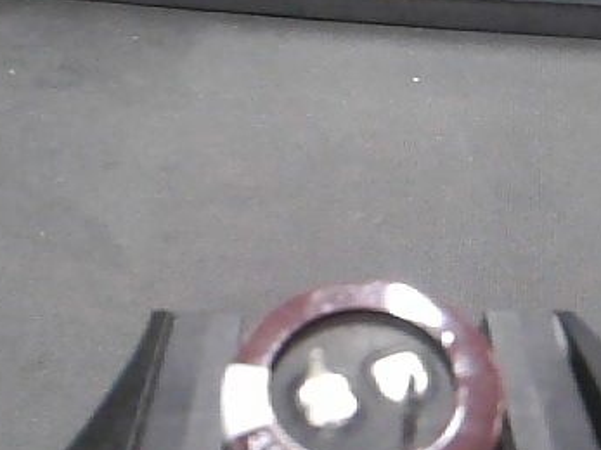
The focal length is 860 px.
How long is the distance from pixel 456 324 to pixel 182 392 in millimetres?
32

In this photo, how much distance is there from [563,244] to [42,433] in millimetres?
372

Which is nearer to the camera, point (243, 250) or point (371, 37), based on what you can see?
point (243, 250)

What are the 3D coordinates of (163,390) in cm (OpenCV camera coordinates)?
(-1.5, 1.8, 9.9)

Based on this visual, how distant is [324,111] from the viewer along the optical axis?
79.0cm

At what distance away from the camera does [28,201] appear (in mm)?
702

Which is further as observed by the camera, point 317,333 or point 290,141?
point 290,141

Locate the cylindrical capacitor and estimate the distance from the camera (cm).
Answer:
(362, 419), 9.2 cm

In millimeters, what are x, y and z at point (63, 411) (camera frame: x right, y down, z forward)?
(-139, 109, 533)

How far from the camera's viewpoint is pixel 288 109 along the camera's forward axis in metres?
0.796

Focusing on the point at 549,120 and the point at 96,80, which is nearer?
the point at 549,120

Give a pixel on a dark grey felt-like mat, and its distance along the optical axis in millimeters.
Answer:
(362, 153), 735 millimeters

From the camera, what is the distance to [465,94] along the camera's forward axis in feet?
2.633

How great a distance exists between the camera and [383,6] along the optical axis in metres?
0.879

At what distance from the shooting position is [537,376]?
0.320ft

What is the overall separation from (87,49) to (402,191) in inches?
16.14

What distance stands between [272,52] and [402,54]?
0.445 feet

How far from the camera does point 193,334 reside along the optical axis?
106mm

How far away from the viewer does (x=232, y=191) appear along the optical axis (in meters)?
0.702
